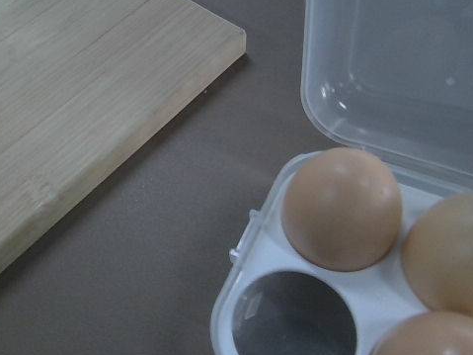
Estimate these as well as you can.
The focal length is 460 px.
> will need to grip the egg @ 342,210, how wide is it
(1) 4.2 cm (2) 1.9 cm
(1)
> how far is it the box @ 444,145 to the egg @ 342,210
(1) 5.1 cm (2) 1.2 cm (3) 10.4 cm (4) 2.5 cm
(3)
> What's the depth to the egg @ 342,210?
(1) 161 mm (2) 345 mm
(1)
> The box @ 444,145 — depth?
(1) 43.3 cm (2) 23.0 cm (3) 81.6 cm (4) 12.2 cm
(2)
